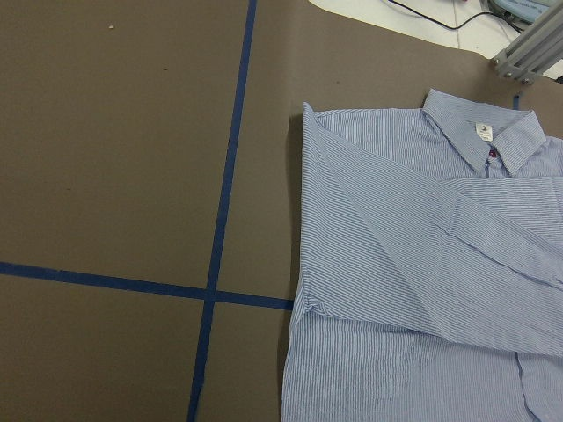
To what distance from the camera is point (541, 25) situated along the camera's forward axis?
0.54 m

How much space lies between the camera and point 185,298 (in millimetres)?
373

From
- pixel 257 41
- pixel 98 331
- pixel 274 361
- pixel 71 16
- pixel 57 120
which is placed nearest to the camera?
pixel 98 331

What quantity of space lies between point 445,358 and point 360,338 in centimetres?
9.7

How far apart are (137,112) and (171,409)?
0.945 ft

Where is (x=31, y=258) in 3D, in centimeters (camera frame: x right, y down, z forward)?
(-21.5, 3.9, 34.9)

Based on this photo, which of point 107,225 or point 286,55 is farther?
point 286,55

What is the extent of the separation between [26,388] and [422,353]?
1.168ft

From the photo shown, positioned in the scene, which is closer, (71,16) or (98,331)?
(98,331)

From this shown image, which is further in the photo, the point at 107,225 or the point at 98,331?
the point at 107,225

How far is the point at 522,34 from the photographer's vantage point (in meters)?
0.56

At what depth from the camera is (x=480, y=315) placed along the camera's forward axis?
0.45 metres

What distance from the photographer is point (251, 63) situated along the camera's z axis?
0.49 meters

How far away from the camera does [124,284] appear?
36.3 cm

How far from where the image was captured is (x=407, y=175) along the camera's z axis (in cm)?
49.4

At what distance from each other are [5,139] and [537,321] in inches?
23.14

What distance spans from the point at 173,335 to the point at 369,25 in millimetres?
479

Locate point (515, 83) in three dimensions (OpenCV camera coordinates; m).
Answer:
(0.350, -0.195, 0.613)

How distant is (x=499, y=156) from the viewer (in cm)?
54.6

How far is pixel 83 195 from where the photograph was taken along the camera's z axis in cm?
38.0

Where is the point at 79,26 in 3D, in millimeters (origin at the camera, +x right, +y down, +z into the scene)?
(-220, -203, 443)

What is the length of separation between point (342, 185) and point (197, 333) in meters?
0.22

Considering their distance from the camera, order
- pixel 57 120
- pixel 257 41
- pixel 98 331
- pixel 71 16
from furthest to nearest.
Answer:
pixel 257 41, pixel 71 16, pixel 57 120, pixel 98 331
